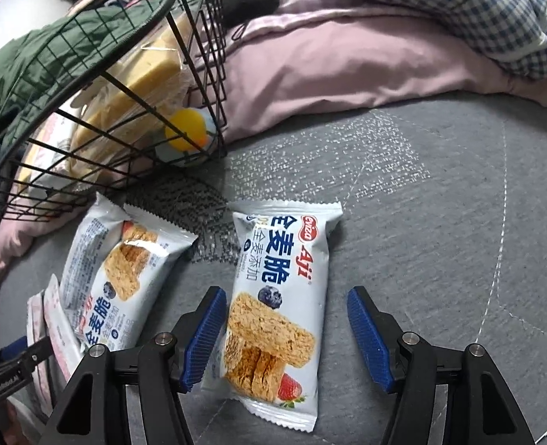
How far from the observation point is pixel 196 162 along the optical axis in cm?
17.0

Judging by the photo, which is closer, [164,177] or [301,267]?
[301,267]

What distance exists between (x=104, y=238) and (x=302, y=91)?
0.193m

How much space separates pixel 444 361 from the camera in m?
0.059

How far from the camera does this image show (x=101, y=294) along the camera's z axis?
0.131 meters

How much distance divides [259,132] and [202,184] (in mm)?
63

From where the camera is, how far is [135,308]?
5.13 inches

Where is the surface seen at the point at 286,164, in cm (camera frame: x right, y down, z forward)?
(0.9, -4.2, 17.5)

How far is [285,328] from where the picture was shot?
10.8 cm

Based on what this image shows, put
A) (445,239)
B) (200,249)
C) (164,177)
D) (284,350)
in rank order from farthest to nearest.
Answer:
1. (164,177)
2. (200,249)
3. (445,239)
4. (284,350)

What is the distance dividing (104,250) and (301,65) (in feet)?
0.705

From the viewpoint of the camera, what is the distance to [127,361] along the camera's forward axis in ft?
0.213

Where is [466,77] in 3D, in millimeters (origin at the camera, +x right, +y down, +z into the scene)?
(191, -148, 153)

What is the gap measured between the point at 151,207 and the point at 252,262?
0.122 m

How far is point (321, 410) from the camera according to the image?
0.104 m

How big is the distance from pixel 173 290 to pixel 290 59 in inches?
8.03

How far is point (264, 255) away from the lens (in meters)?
0.121

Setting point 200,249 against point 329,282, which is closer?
point 329,282

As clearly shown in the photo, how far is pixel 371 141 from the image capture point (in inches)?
6.57

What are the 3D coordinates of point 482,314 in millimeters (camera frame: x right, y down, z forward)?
(127, 57, 100)

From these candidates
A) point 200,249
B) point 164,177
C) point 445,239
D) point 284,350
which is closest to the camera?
point 284,350

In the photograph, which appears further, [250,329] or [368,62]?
[368,62]

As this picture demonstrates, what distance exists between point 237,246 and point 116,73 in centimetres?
15.0
